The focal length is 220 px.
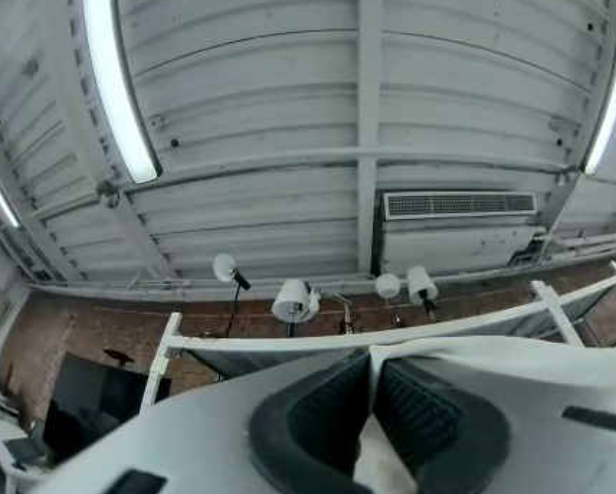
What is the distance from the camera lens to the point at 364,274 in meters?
1.743

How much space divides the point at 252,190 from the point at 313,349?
1.178 m

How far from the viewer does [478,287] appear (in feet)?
4.938

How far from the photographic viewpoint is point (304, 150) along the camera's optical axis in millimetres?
1141

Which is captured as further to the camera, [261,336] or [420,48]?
[261,336]

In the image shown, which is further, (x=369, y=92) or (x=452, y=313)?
(x=452, y=313)

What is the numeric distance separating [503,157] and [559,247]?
1229 mm

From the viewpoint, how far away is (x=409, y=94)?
3.324ft

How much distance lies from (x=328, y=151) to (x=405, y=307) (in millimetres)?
1282

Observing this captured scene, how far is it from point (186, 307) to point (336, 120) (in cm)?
197.8

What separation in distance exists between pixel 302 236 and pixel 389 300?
2.914ft

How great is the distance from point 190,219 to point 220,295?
2.238ft

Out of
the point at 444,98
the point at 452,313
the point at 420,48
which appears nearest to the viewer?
the point at 420,48

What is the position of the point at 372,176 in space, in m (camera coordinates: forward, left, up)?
(1.213, -0.367, 0.424)

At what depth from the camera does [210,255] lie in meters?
2.079

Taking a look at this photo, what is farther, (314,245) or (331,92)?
(314,245)

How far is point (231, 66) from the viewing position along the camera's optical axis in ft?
3.399

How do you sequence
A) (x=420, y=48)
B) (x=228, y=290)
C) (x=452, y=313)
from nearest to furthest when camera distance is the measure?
1. (x=420, y=48)
2. (x=452, y=313)
3. (x=228, y=290)

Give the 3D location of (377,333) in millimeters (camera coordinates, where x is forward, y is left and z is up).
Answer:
(825, -274, -360)

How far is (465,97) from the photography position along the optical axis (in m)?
0.938

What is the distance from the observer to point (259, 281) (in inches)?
73.44

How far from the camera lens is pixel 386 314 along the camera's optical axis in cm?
156.9

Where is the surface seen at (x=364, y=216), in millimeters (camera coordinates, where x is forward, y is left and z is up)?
(1405, -373, 204)
